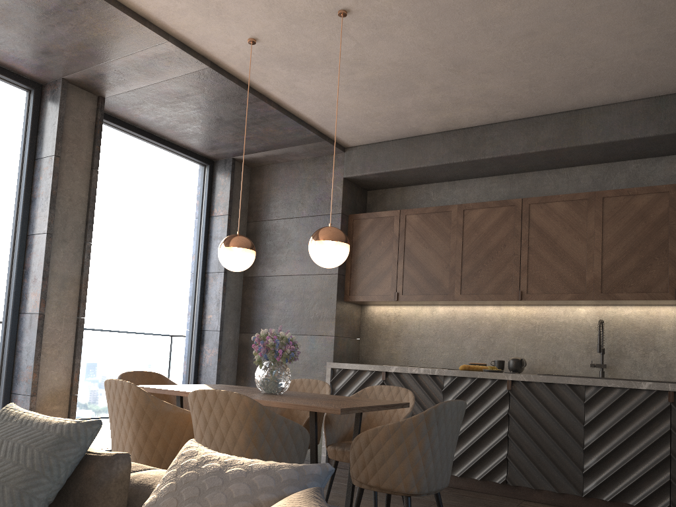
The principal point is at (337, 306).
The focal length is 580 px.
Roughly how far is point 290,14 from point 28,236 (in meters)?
2.60

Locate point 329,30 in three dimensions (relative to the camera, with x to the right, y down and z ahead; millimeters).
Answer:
(-52, -1746, 3676)

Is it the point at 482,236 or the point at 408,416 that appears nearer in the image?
the point at 408,416

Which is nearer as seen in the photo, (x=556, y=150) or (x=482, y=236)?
(x=556, y=150)

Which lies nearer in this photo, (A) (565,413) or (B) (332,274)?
(A) (565,413)

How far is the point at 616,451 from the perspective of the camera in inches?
163

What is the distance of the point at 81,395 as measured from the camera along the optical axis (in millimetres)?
4912

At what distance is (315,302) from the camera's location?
572cm

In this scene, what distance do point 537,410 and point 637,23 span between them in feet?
8.77

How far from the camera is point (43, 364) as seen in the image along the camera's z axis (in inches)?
171

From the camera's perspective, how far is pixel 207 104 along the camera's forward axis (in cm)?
478

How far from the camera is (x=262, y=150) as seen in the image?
19.0 feet

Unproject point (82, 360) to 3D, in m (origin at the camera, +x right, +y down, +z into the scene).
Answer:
(-2.16, 0.45, 4.92)

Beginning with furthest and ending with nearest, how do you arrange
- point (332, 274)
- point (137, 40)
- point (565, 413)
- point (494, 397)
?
1. point (332, 274)
2. point (494, 397)
3. point (565, 413)
4. point (137, 40)

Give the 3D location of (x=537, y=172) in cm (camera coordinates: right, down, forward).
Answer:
(178, -120, 520)

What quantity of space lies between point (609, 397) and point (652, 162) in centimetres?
199

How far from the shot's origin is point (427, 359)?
556 centimetres

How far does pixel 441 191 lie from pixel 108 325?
3.33 metres

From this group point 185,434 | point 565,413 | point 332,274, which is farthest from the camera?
point 332,274

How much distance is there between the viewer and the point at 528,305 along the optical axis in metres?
5.12

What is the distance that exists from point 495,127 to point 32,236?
12.5ft

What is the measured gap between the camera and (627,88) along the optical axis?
4212 millimetres

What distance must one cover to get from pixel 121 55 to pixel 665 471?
15.5 feet
